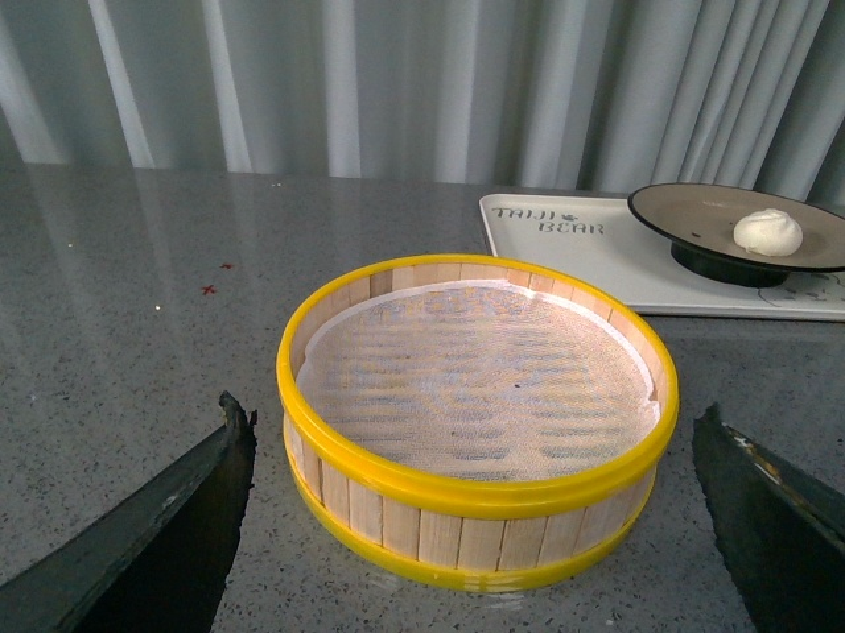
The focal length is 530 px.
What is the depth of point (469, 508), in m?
0.207
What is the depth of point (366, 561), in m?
0.251
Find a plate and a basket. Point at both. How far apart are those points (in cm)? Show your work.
Plate: pixel (696, 216), depth ≈ 58.2 cm
Basket: pixel (441, 526), depth ≈ 21.7 cm
Difference in the image plane ≈ 36.0 cm
Depth difference = 58.2 − 21.7 = 36.5 cm
Straight-line distance = √(difference in the image plane² + depth difference²) = √(36.0² + 36.5²) = 51.3 cm
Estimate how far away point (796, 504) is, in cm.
7.5
